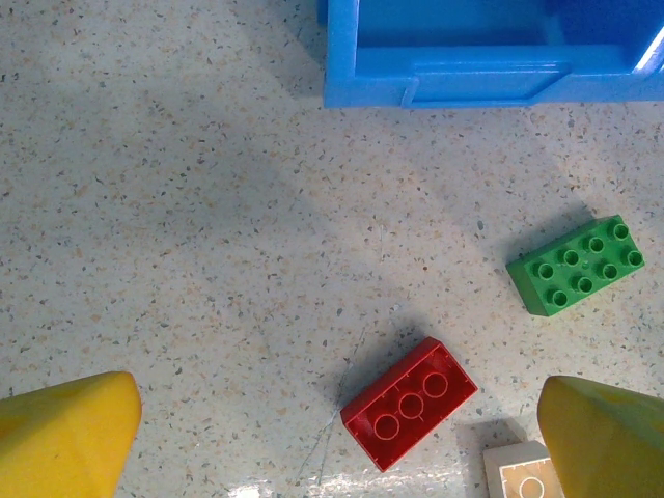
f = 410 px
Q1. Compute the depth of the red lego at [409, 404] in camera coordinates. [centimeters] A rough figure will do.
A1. 20 centimeters

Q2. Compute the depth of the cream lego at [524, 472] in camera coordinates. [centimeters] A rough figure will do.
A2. 20 centimeters

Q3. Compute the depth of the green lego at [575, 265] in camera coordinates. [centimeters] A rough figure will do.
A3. 21 centimeters

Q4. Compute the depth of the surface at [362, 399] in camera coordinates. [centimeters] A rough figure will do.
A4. 21 centimeters

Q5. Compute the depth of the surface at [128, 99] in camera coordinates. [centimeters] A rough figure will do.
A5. 22 centimeters

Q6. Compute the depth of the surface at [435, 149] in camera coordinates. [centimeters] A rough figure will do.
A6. 23 centimeters

